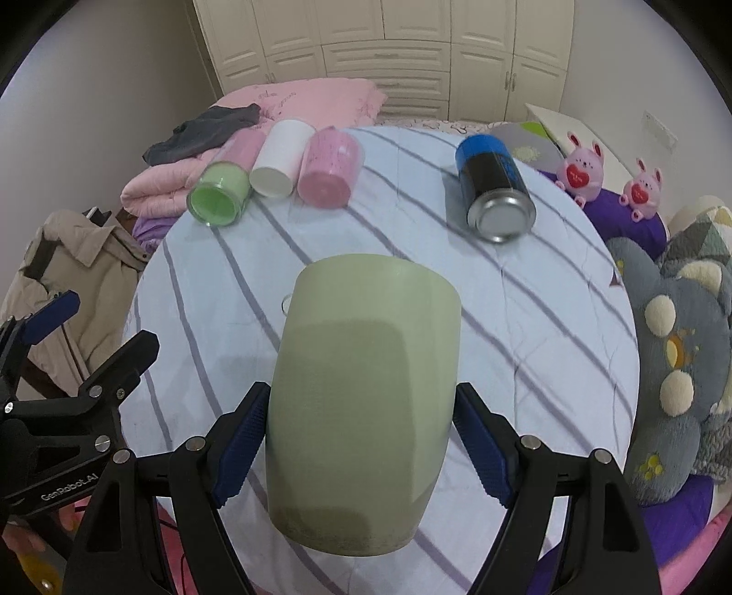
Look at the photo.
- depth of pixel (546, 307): 19.8 cm
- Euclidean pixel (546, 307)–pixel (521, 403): 8.7 cm
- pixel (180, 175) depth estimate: 71.7 cm
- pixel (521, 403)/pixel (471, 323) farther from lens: pixel (471, 323)
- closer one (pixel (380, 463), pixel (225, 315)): pixel (380, 463)
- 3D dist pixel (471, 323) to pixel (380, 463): 15.0 cm
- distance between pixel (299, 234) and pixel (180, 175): 80.4 cm
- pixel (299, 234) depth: 26.4 cm
